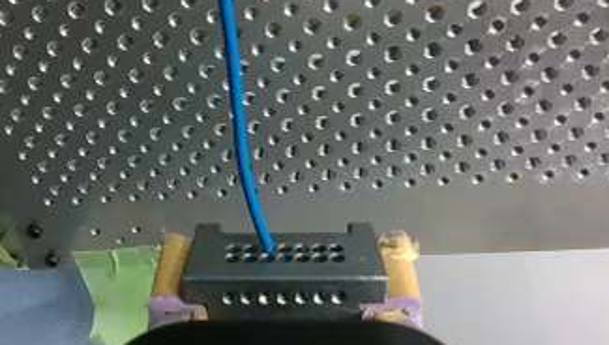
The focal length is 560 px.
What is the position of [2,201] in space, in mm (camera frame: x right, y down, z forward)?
(-205, 20, 377)

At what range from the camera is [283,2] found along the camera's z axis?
0.28 metres

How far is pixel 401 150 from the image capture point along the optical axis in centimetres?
33.8

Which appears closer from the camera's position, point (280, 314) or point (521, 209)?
point (280, 314)

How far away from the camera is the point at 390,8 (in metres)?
0.28

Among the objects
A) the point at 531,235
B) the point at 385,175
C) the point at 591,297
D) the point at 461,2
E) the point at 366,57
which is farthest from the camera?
the point at 591,297

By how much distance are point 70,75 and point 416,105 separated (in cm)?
19.6

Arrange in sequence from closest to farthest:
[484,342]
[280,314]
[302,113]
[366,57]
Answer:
[280,314] → [366,57] → [302,113] → [484,342]

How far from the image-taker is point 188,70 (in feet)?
1.01

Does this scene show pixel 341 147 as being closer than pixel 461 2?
No

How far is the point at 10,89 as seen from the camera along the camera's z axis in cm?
31.8

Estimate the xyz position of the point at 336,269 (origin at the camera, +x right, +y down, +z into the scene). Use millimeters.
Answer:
(6, 19, 110)

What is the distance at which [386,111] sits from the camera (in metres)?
0.32

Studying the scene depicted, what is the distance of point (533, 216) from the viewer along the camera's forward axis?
368mm

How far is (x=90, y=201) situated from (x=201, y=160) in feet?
0.29

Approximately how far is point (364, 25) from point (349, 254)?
19.5 centimetres

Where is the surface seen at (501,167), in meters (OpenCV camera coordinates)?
(0.117, -0.003, 0.344)

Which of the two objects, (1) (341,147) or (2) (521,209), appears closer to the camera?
(1) (341,147)

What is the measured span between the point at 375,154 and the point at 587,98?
0.383 feet

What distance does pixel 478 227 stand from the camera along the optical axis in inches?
14.81

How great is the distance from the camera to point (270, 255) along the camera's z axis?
0.12 meters

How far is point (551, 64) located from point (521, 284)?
7.05 inches

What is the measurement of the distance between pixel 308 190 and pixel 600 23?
18.2cm
